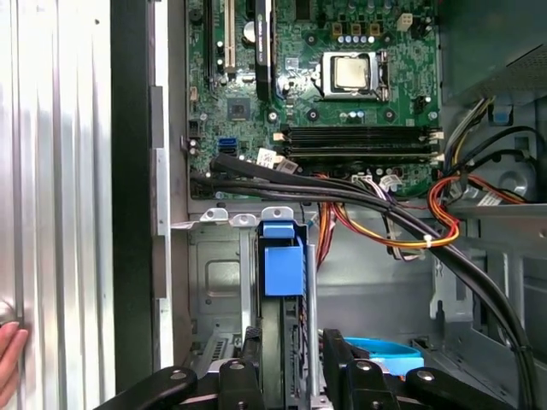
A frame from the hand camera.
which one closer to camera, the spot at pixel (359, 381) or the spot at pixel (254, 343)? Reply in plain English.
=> The spot at pixel (359, 381) is nearer the lens.
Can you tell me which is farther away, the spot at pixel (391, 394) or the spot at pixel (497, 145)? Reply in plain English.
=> Looks like the spot at pixel (497, 145).
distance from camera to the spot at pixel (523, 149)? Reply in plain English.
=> 34.2 centimeters or so.
